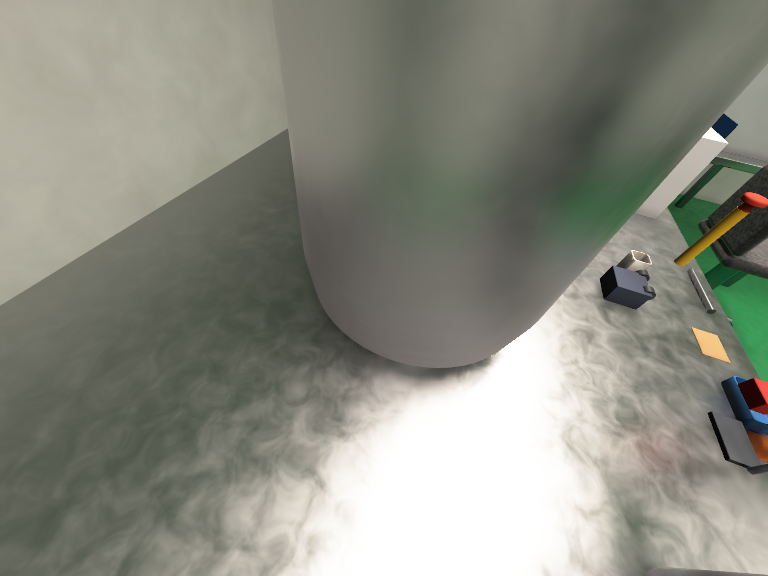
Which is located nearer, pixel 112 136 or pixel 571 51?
pixel 571 51

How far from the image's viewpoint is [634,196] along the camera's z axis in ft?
1.053

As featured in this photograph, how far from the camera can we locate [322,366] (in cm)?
62.4

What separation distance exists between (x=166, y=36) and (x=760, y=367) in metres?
4.165

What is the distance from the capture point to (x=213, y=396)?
1.842 ft

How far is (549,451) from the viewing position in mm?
563

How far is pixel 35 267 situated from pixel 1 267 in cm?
12.4

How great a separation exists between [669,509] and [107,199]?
2660 mm

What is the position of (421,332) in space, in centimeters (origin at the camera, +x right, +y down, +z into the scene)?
(6.1, 7.2, 47.8)

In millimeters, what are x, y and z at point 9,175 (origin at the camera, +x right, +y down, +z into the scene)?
(-1725, -518, 1358)

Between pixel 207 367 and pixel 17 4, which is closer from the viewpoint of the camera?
pixel 207 367

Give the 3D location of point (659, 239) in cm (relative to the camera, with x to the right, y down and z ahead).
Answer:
(101.8, -17.9, 109.0)

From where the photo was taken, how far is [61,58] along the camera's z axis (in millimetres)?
1391

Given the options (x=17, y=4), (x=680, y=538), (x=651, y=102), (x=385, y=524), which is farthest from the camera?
(x=17, y=4)

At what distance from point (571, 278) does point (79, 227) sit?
2389 mm

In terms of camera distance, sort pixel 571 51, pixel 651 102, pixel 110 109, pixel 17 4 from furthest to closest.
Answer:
pixel 110 109 → pixel 17 4 → pixel 651 102 → pixel 571 51

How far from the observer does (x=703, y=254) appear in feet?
8.448

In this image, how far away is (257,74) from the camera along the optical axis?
2.525m

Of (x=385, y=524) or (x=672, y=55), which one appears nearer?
(x=672, y=55)

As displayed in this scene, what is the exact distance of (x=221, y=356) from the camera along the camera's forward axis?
614 millimetres

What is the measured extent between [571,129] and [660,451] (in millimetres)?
697

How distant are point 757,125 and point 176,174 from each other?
366.2 centimetres

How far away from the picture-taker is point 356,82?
262 millimetres
